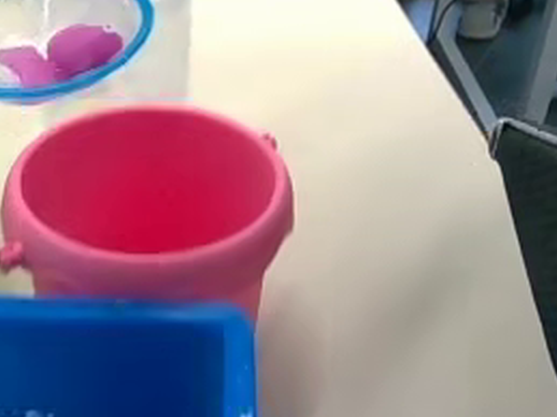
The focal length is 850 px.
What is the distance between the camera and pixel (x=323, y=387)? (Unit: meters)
About 0.364 meters.
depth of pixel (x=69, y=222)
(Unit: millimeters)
About 344 millimeters.
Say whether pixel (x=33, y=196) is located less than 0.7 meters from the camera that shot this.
Yes.
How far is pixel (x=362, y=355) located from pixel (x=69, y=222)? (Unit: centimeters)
About 13.9 centimeters.
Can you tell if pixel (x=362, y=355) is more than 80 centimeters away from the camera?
No.
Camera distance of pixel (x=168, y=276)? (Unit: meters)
About 0.283 meters.
